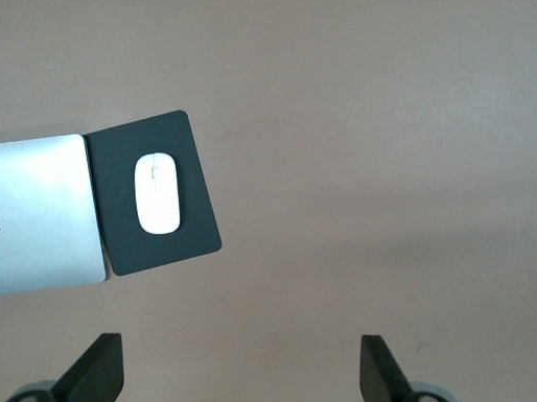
Give me the depth of the white mouse at (x=157, y=201). (in centimetres) -> 56.0 centimeters
Which way and how far, horizontally and vertically, to line the fingers up with the white mouse at (x=157, y=201) (centimetres)? -> 14.2 centimeters to the left, then 3.0 centimeters up
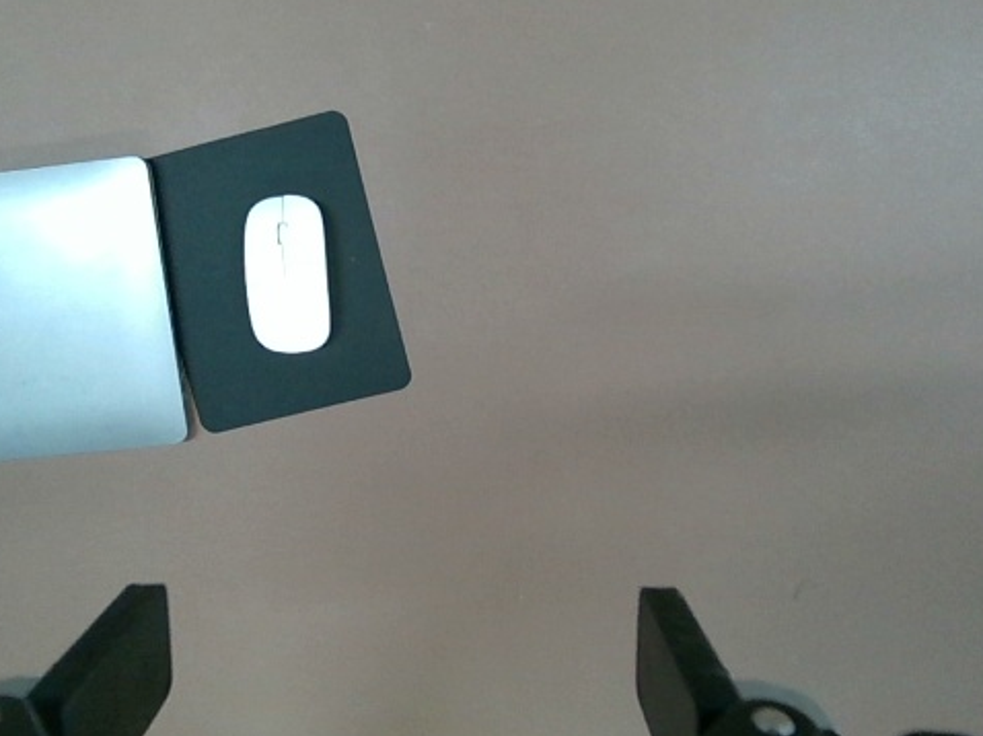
Give me the depth of the white mouse at (x=284, y=225). (in centimetres) -> 56.2 centimeters
Which way and how far, horizontally and vertically, to line the fingers up with the white mouse at (x=284, y=225) (centimetres)? -> 10.9 centimeters to the left, then 9.9 centimeters up
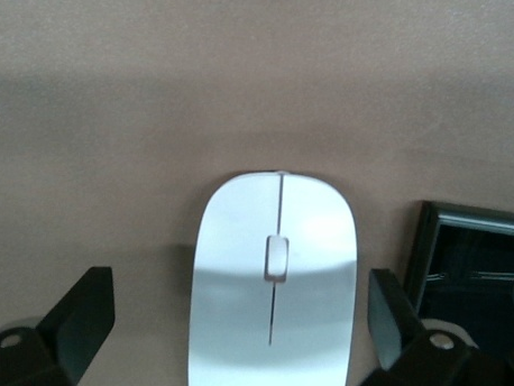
Give me the depth of the mouse at (x=276, y=248). (in centimetres) -> 14.7 centimeters
Which way and how far, horizontally and vertically, to line the fingers up with the mouse at (x=276, y=248) (centimetres)? -> 1.3 centimeters to the right, then 2.4 centimeters up
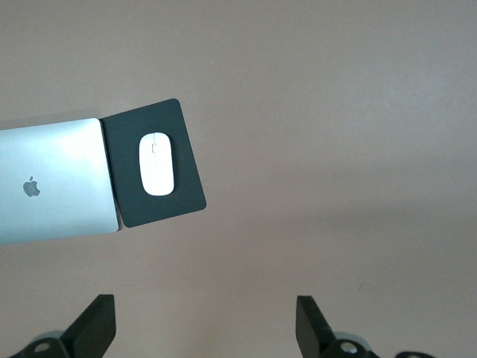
Give me the depth of the white mouse at (x=155, y=155). (in centimetres) -> 54.7 centimeters
Which way and how far, horizontally and vertically, to line the fingers up with the white mouse at (x=155, y=155) (centimetres)? -> 11.3 centimeters to the left, then 9.7 centimeters up
